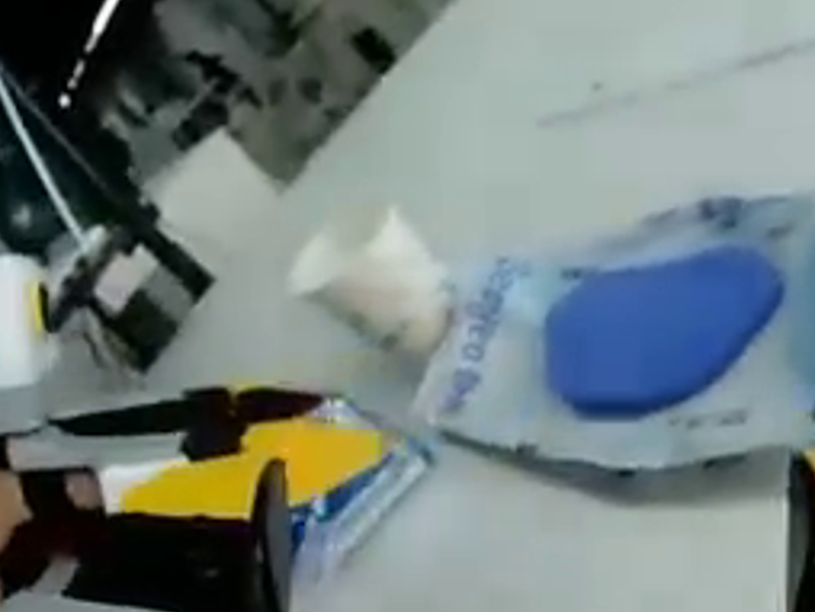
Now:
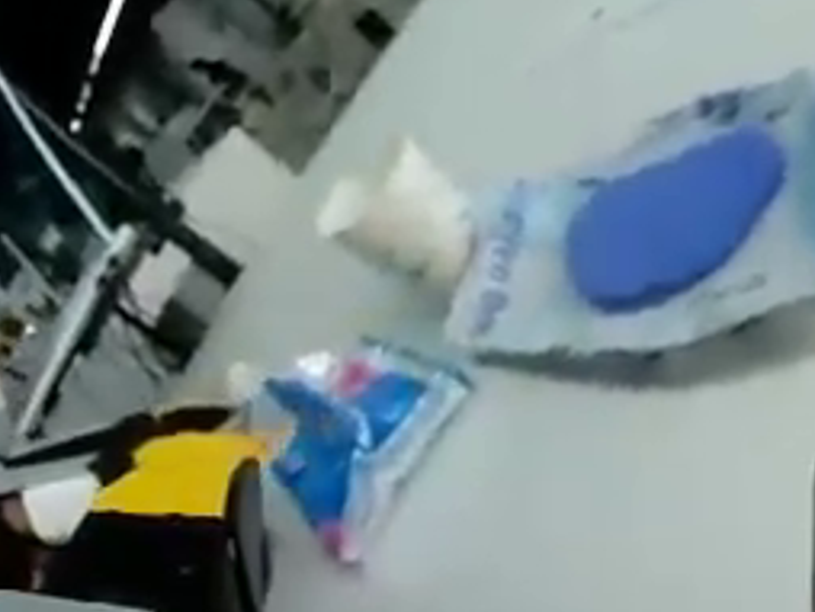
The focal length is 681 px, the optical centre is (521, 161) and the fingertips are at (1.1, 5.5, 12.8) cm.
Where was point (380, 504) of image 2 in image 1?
[327, 571]
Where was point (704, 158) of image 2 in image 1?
[696, 268]
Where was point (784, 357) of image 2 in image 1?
[765, 492]
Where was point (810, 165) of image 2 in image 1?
[809, 297]
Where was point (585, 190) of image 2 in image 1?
[569, 281]
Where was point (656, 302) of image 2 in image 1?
[633, 415]
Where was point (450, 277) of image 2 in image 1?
[423, 348]
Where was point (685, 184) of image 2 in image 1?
[674, 292]
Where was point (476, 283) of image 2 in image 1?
[449, 358]
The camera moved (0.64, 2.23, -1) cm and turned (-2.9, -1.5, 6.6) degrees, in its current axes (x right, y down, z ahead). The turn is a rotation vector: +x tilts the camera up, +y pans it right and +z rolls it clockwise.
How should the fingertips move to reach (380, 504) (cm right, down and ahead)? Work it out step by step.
Match in image 1: (327, 571)
Lens distortion: too large to triangulate
Estimated depth ~ 27.5 cm
Right of the camera ~ -6.4 cm
Down from the camera ~ 15.5 cm
Offset = (right, down, depth) - fingertips = (-6.4, 15.5, 27.5) - (1.1, 5.5, 12.8) = (-7.5, 10.0, 14.7) cm
Between the fingers? no
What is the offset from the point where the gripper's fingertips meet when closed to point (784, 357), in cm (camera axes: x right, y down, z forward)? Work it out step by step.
Match in image 1: (765, 492)
Lens distortion: too large to triangulate
Estimated depth ~ 19.7 cm
Right of the camera ~ 8.3 cm
Down from the camera ~ 6.2 cm
Offset = (right, down, depth) - fingertips = (8.3, 6.2, 19.7) - (1.1, 5.5, 12.8) = (7.2, 0.7, 6.9) cm
Between the fingers? no
